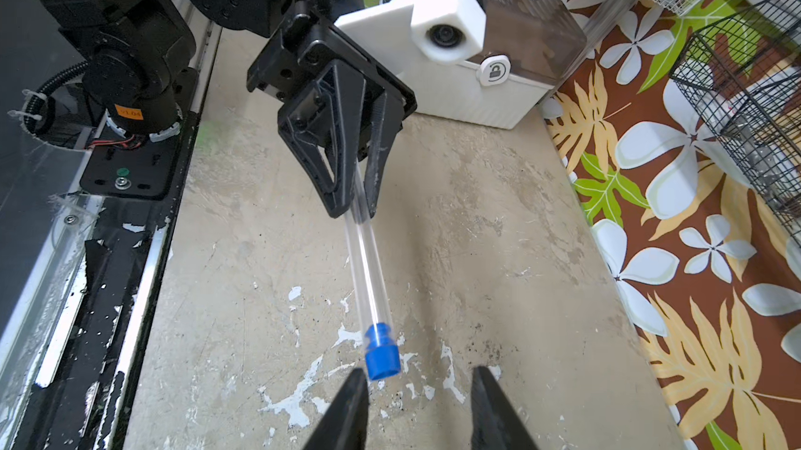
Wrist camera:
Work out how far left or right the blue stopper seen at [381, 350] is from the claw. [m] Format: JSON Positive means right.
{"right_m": -0.017}
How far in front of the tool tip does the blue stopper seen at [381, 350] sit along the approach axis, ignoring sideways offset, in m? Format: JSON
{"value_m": 0.032}
